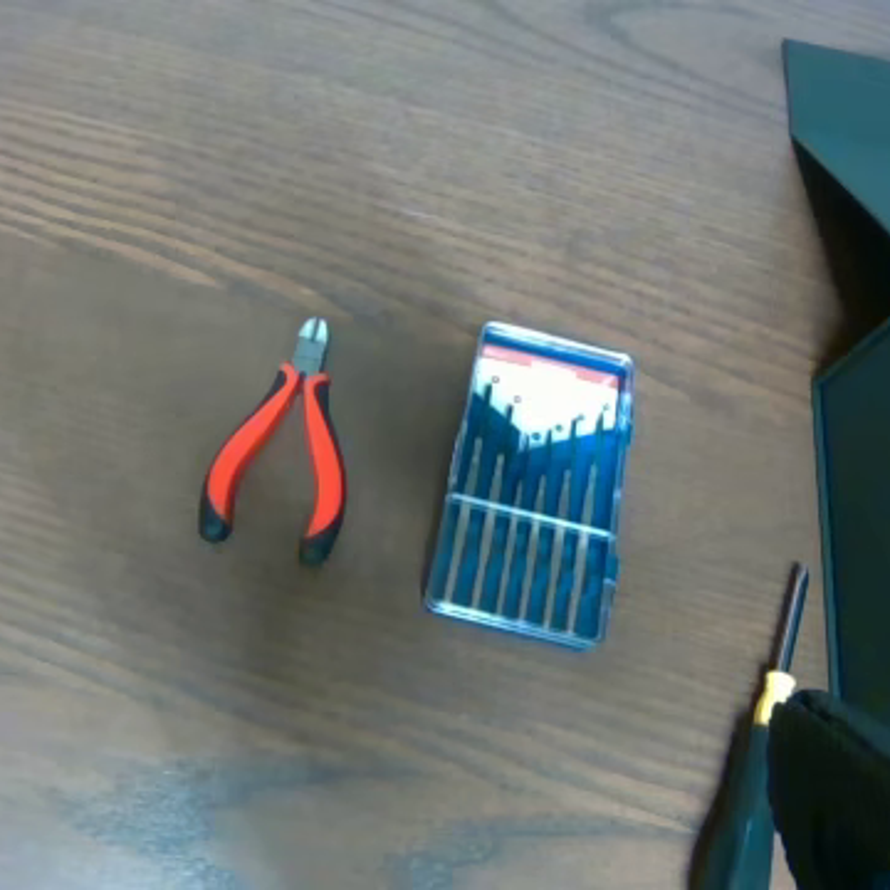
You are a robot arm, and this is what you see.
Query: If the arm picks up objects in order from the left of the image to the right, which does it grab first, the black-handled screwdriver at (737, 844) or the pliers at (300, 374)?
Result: the pliers
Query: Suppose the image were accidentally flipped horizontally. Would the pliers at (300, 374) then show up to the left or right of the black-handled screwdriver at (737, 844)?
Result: right
